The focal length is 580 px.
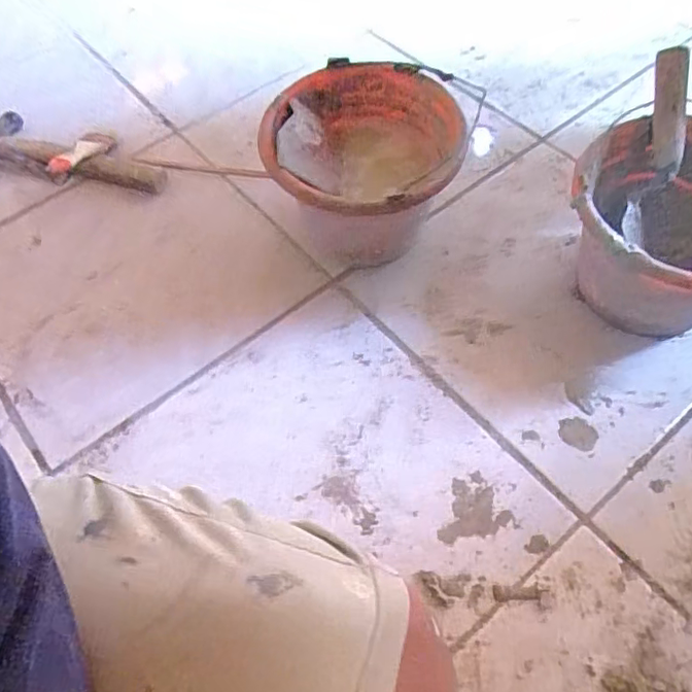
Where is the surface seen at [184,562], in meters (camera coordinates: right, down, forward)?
(-0.057, 0.077, 0.206)

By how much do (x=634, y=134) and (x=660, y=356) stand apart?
259mm

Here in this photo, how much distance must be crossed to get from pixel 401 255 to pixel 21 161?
0.644m

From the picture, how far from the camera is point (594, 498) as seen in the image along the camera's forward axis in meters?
0.598

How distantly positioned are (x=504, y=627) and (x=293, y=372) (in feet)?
1.126

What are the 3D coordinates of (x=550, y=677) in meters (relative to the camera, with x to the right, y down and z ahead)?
(0.181, 0.293, 0.513)

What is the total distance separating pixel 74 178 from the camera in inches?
35.33

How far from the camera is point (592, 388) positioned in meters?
0.653

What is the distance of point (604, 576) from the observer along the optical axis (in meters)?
0.557

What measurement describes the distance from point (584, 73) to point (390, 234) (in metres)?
0.584

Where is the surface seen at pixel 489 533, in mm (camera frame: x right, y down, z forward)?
(144, 189, 583)

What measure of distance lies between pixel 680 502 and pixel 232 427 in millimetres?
477

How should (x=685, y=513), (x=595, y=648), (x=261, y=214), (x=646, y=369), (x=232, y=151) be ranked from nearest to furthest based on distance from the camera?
1. (x=595, y=648)
2. (x=685, y=513)
3. (x=646, y=369)
4. (x=261, y=214)
5. (x=232, y=151)

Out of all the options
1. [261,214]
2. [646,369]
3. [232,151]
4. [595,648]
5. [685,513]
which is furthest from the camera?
[232,151]

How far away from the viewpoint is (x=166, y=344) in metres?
0.733

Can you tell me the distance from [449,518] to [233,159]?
0.652 meters

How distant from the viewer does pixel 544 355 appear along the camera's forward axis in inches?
26.71

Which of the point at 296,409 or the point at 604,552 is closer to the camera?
the point at 604,552

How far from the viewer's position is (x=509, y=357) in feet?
2.240

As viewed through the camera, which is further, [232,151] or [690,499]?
[232,151]

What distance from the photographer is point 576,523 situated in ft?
1.918

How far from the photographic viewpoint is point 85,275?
78.0 centimetres

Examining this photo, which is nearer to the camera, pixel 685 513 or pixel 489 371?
pixel 685 513
